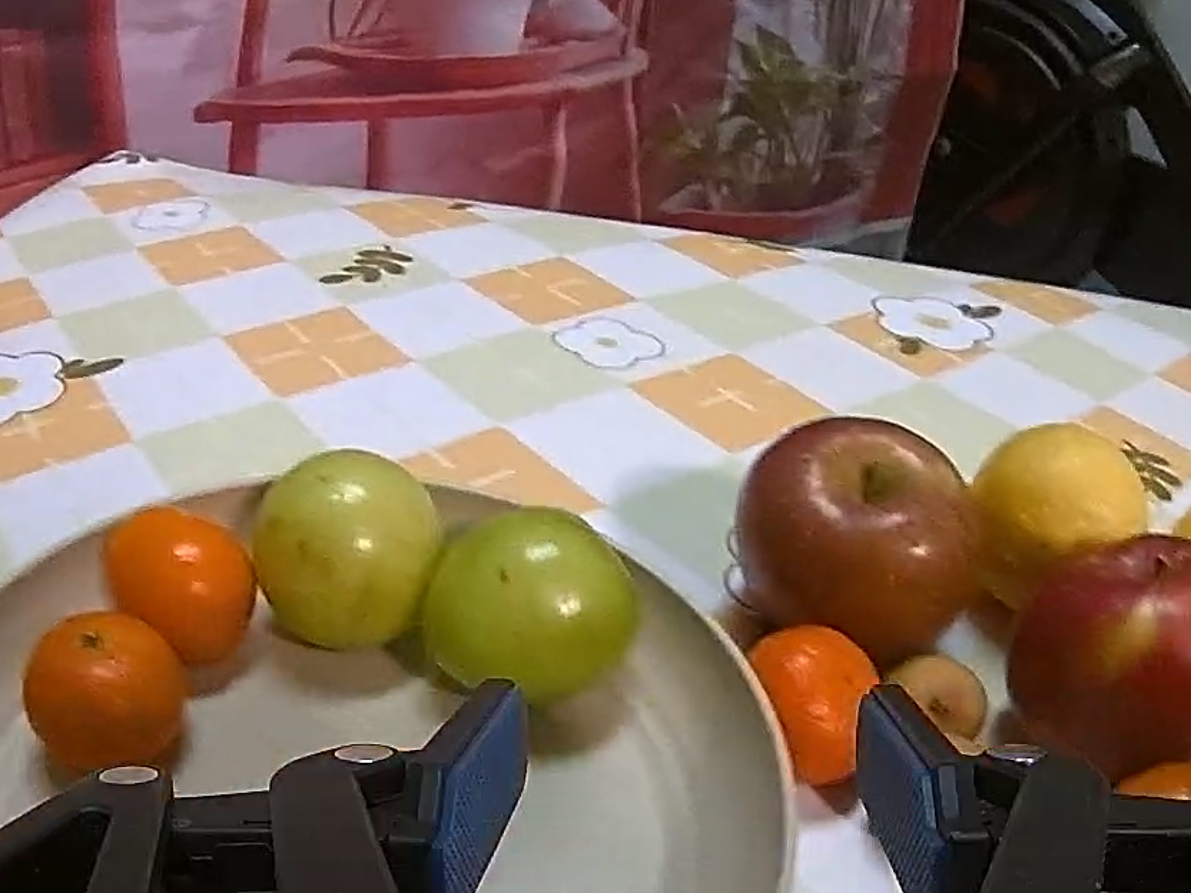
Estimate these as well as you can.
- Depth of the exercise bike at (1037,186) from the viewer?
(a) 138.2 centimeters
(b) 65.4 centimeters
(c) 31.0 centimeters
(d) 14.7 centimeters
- a
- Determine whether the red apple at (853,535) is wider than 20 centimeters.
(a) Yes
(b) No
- b
